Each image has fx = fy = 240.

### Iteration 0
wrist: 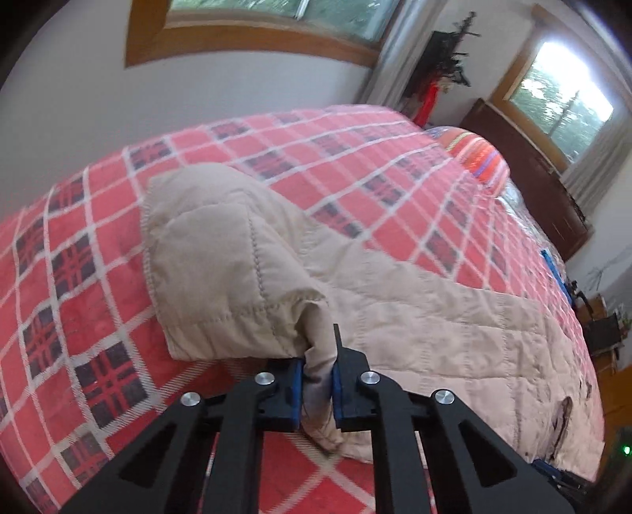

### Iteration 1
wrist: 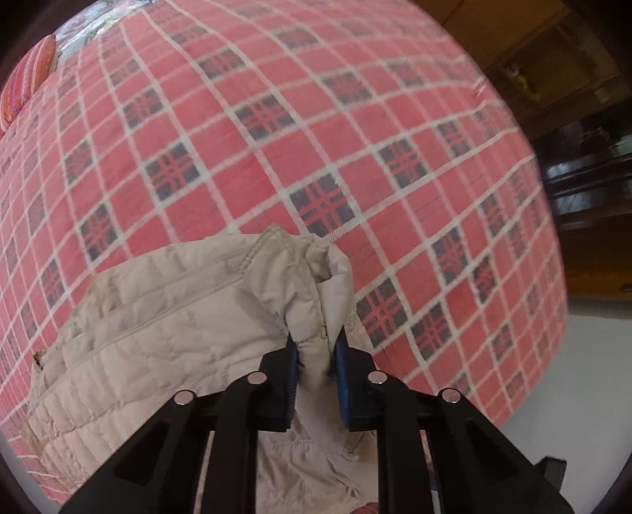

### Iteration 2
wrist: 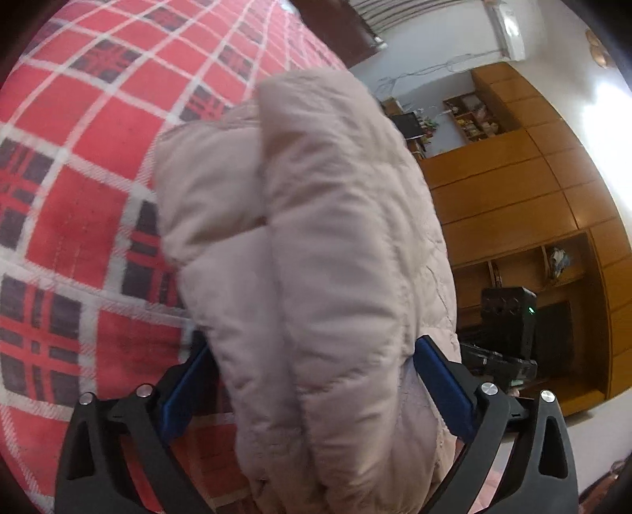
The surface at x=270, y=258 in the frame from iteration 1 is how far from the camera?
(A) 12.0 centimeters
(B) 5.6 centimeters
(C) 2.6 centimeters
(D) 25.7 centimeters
(A)

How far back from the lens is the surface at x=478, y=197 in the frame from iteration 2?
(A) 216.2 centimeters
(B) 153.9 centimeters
(B)

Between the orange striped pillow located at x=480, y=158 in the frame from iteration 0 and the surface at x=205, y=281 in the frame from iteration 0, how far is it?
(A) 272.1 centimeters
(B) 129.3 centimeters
(B)

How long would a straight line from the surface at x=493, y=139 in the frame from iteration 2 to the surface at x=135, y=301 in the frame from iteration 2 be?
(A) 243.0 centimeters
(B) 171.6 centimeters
(A)

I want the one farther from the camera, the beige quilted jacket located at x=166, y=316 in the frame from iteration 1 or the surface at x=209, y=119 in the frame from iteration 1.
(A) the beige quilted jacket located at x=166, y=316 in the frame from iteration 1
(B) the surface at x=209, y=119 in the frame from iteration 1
(B)

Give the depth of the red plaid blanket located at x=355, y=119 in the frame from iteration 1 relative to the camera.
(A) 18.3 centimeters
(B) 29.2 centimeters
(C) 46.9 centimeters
(A)

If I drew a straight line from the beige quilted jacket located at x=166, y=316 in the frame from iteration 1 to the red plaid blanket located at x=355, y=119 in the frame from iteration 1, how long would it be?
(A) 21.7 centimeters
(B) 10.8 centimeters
(A)

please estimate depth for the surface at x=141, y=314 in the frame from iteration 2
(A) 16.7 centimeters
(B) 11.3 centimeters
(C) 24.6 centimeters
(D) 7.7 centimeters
(D)

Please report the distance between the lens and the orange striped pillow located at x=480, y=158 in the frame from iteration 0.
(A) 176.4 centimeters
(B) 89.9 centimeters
(B)

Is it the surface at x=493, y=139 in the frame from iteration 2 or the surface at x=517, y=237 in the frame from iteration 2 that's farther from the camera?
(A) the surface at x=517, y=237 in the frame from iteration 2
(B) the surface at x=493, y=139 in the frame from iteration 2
(B)

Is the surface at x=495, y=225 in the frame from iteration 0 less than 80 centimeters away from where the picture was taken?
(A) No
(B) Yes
(B)

